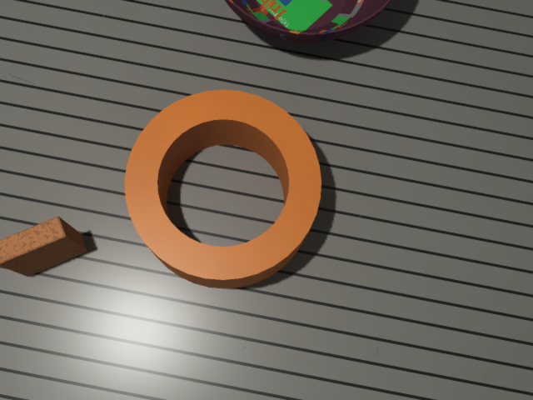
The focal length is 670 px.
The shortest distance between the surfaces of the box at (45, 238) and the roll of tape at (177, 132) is 36 millimeters.
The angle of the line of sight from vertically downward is 14 degrees.
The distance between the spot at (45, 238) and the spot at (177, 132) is 96 millimeters.
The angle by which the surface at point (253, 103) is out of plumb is 90 degrees.
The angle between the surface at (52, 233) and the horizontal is 0 degrees.
